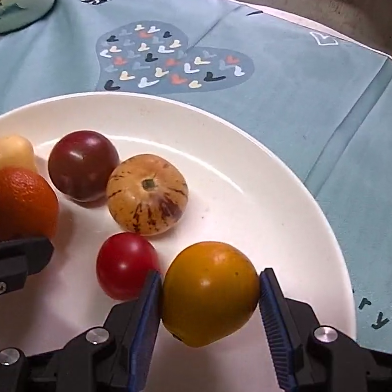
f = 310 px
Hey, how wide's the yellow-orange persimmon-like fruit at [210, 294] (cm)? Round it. Roughly 4 cm.
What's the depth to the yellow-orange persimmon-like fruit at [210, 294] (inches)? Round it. 4 in.
